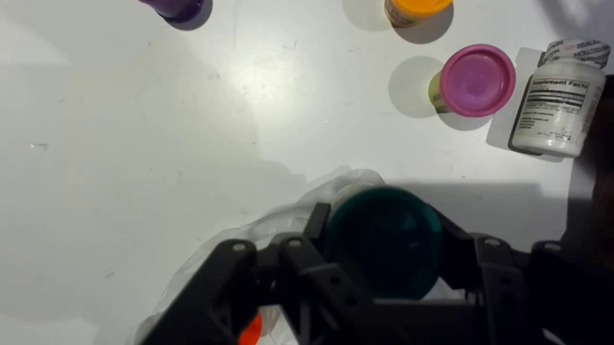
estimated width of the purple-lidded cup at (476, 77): 5 centimeters
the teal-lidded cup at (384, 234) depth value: 15 centimeters
